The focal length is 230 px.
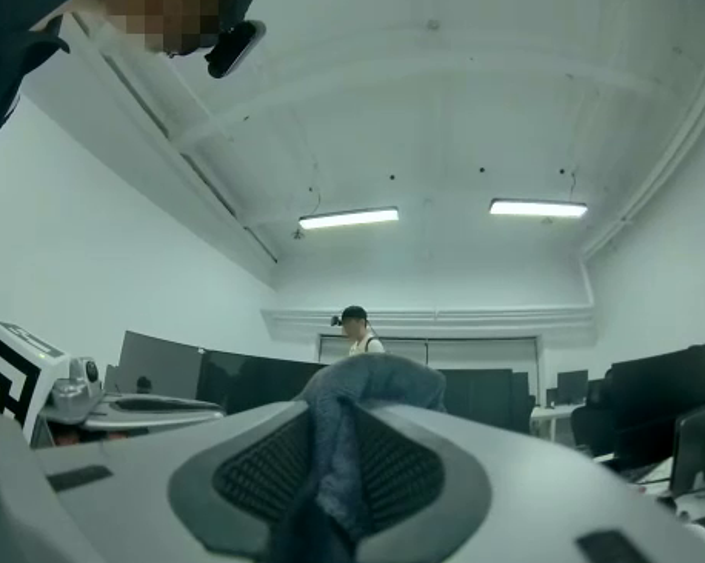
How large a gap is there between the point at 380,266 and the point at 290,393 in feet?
10.76

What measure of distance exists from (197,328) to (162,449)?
2888 millimetres

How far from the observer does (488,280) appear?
3153 mm

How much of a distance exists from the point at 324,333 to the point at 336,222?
1.80 m

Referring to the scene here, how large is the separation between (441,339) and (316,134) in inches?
122.87

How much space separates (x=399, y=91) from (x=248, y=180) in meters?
2.12

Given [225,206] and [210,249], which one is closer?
[210,249]

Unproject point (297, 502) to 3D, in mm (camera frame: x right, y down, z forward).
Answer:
(-22, 99, 78)

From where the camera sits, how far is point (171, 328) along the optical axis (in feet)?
6.45

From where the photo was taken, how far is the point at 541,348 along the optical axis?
2856mm

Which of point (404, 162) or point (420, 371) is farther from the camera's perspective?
point (404, 162)

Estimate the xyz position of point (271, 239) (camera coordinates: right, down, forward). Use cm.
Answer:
(-138.7, -73.9, 381.4)

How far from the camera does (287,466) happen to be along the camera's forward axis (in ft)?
0.24

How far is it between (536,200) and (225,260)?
377.9 cm

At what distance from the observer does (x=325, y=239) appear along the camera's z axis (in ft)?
12.29

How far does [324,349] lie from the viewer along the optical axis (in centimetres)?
356.2

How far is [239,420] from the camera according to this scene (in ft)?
0.23

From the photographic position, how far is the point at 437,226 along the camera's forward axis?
3.28m

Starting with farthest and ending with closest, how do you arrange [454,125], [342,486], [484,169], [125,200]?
[484,169]
[454,125]
[125,200]
[342,486]

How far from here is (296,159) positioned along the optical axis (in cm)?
250.2

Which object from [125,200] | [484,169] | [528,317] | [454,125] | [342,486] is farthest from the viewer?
[528,317]

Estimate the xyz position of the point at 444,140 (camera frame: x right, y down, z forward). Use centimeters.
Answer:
(98.4, -147.7, 217.9)

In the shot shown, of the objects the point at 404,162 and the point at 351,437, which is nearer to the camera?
the point at 351,437
